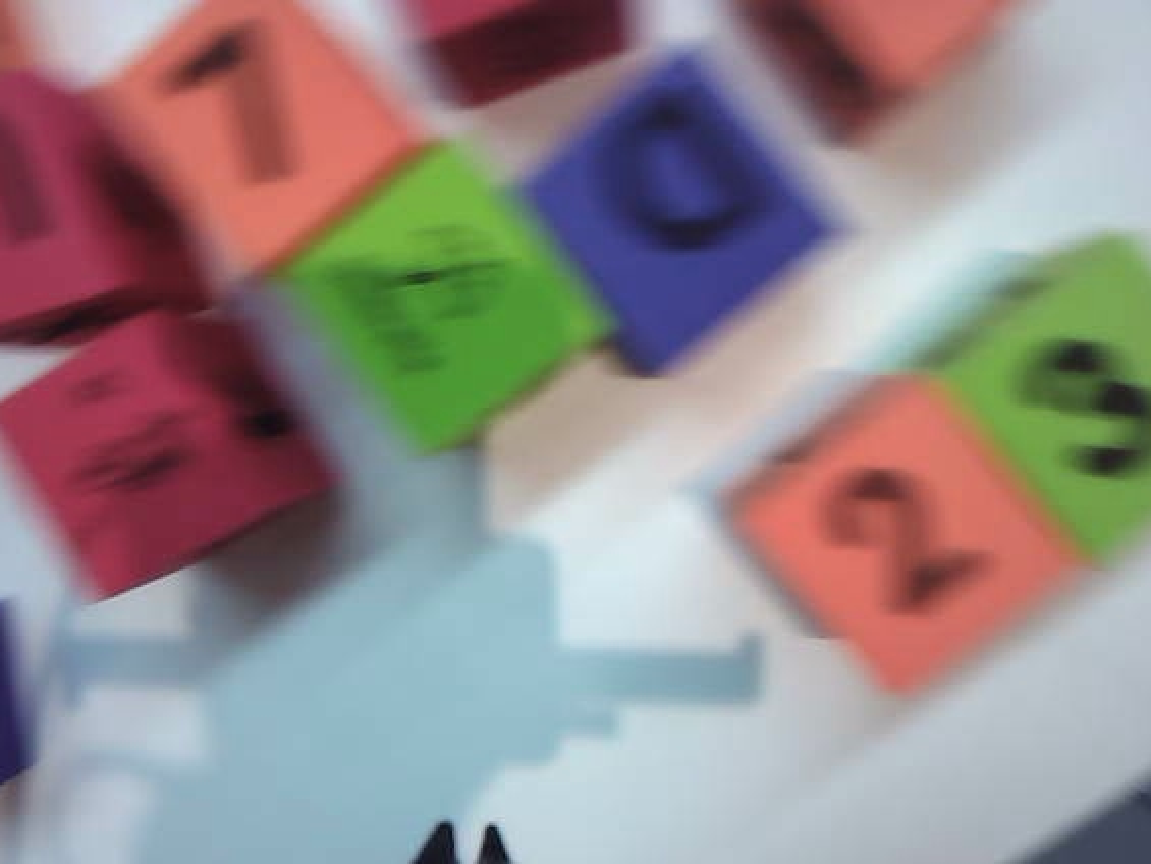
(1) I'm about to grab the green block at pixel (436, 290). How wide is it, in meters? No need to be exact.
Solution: ~0.05 meters
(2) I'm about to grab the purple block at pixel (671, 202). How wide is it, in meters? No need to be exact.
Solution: ~0.04 meters
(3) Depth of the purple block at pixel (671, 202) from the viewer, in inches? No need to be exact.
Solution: ~7 inches
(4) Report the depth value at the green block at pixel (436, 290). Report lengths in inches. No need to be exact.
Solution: ~8 inches
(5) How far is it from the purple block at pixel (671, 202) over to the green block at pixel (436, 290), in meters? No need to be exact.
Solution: ~0.05 meters
